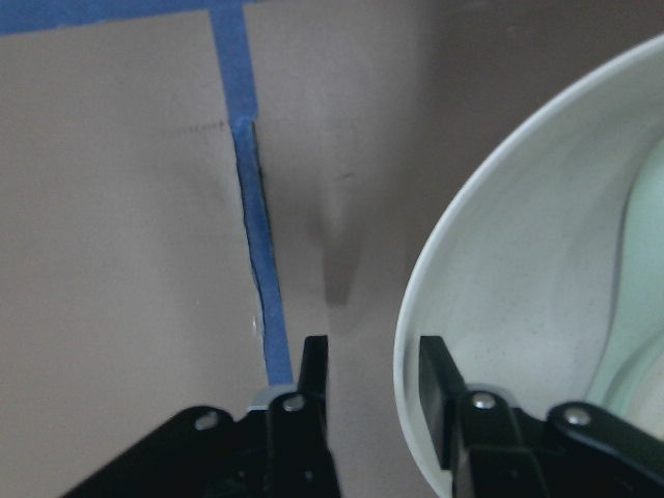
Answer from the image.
The distance from the camera to point (420, 279) comes out to 147mm.
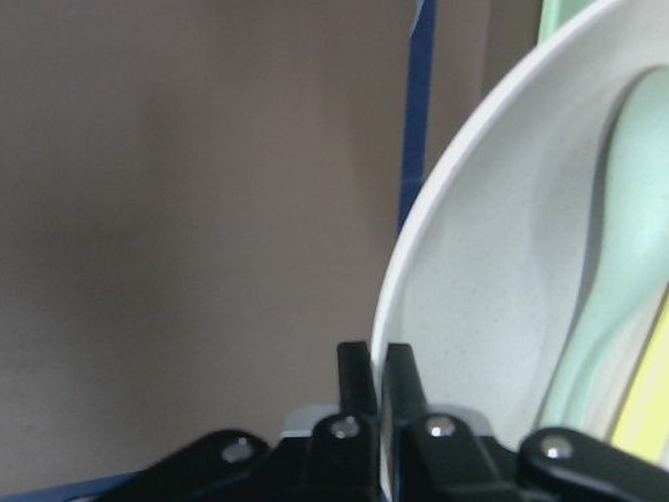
The distance from the camera to point (441, 139) comes out to 247mm.
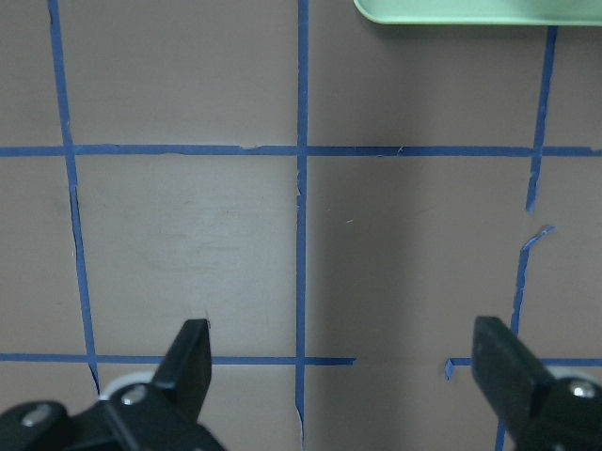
The distance from the camera to point (418, 213) comes out to 454mm.
